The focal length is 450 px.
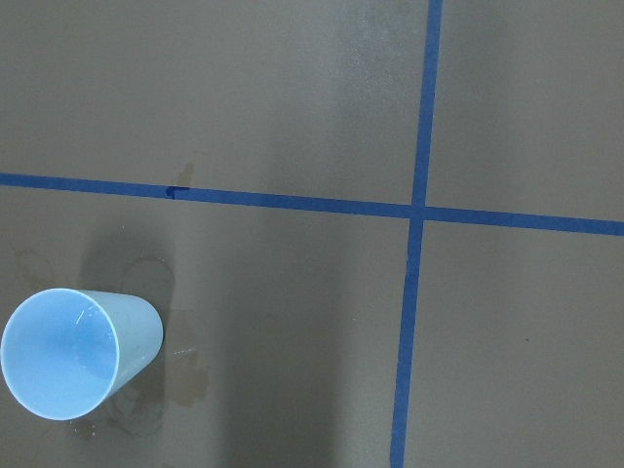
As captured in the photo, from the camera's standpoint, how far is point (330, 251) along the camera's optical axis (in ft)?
1.10

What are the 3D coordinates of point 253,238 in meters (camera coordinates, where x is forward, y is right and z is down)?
(0.341, -0.044, 0.005)

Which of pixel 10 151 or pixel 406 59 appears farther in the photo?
pixel 10 151

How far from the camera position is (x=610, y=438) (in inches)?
12.14

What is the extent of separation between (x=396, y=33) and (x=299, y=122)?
9.8 centimetres

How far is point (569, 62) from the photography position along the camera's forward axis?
32.4 centimetres

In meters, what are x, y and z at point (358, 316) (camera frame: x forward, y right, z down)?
(0.330, 0.034, 0.062)

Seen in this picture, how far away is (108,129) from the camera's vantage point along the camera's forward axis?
0.36 metres

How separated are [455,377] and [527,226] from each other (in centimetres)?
12.0

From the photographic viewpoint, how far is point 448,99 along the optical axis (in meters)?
0.33

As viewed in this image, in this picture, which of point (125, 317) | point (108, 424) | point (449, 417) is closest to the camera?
point (125, 317)

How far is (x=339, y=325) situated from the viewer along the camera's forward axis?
331 millimetres

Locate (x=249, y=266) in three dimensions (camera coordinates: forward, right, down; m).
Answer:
(0.340, -0.048, 0.026)

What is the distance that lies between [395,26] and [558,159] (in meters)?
0.15

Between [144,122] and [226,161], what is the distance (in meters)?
0.07

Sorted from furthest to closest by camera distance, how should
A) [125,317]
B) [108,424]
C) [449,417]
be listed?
[108,424] → [449,417] → [125,317]

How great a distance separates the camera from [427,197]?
33.0cm

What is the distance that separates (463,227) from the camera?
0.33 m

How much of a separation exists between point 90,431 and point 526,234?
36.0 centimetres

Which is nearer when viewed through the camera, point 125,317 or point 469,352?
point 125,317

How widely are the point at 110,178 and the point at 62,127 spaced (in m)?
0.06

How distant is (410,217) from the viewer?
330 mm
